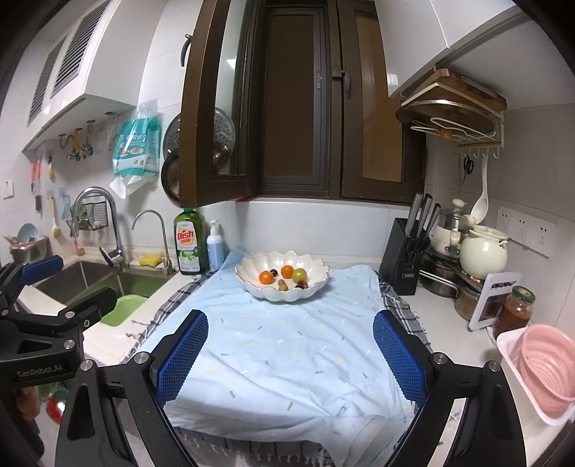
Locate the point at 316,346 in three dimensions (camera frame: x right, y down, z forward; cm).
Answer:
(5.5, 20.9, 43.2)

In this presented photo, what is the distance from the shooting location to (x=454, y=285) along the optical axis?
55.4cm

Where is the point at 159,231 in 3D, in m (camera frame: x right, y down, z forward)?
(-0.555, -0.066, 0.818)

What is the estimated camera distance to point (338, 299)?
0.613 metres

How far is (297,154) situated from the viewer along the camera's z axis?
2.772 feet

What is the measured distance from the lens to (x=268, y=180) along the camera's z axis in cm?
88.3

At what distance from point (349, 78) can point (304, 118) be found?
25.5 centimetres

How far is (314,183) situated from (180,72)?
2.460 feet

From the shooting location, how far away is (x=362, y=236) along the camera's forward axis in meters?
0.778

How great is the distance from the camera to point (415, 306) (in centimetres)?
56.6

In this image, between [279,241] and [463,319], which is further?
[279,241]

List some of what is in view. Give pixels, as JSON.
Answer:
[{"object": "bowl", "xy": [249, 282]}]

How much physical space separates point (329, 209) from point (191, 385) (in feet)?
2.163

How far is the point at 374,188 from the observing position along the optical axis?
783mm

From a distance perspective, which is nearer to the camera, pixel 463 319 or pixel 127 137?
pixel 463 319

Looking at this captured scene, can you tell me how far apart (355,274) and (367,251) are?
117 mm

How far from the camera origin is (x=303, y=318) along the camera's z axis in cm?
52.7

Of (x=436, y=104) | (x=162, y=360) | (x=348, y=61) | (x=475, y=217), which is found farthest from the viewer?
(x=348, y=61)
